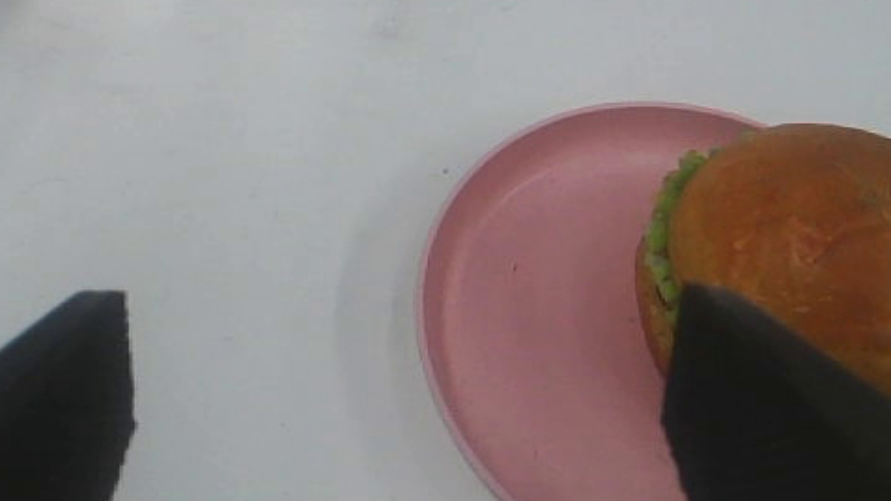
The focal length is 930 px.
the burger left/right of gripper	right
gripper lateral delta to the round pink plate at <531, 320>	right: 2.3 inches
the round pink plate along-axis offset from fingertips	8.9 inches
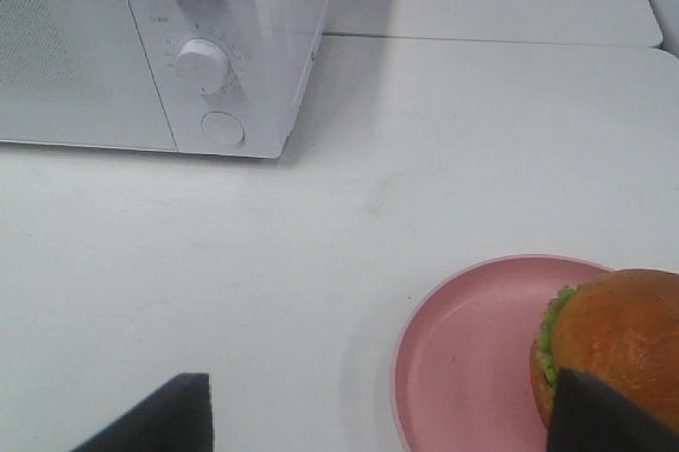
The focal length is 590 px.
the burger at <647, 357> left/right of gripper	right
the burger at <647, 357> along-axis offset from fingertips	5.8 inches
